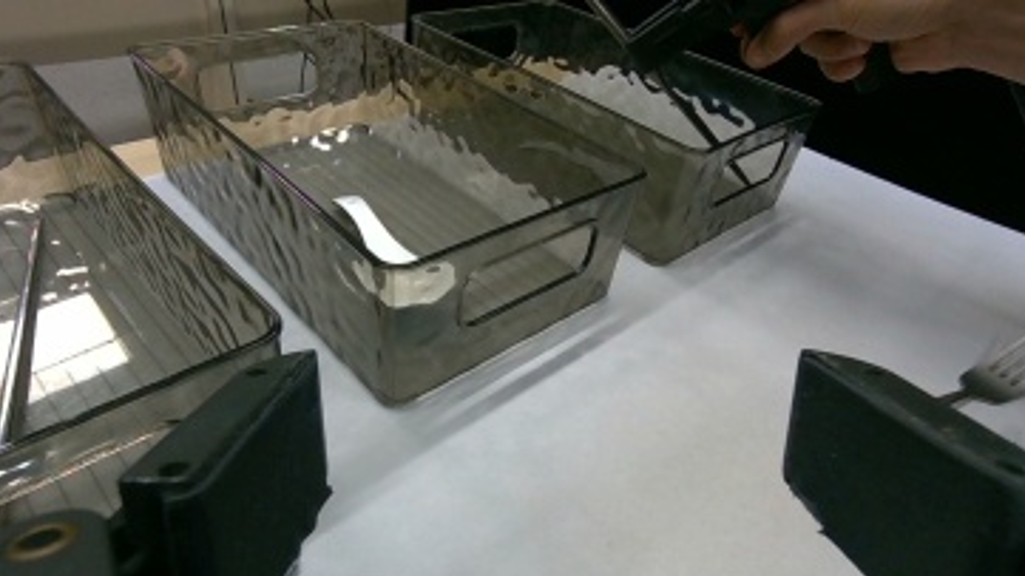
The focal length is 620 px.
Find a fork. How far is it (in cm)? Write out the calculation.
Location: (1020, 364)
Edge pixels: (994, 352), (1023, 390)
Apparent size = √((1023 − 994)² + (390 − 352)²) = 48 px
Physical size ≈ 2.7 cm
Depth = focal length × physical size ÷ apparent size = 620 × 2.7 ÷ 48 = 34.9 cm
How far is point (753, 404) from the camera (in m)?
0.297
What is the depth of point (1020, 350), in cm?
35.7
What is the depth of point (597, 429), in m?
0.273
